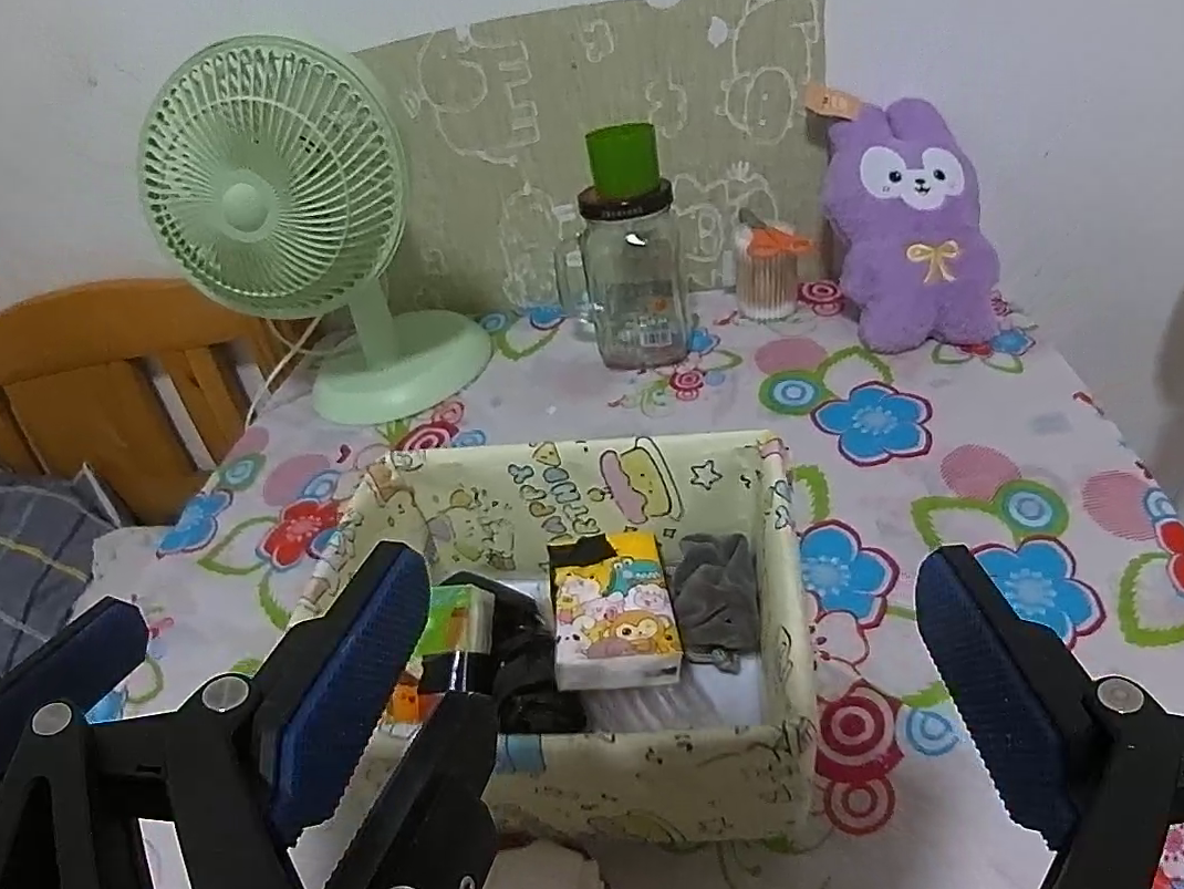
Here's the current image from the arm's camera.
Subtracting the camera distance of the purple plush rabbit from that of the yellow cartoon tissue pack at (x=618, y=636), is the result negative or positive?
negative

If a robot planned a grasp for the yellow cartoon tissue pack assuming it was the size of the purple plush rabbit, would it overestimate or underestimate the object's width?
overestimate

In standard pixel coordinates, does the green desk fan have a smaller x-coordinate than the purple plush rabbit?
yes

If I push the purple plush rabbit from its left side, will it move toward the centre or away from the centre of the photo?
away from the centre

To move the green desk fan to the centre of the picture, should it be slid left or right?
right

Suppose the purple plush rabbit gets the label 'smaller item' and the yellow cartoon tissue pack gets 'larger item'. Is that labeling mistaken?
yes

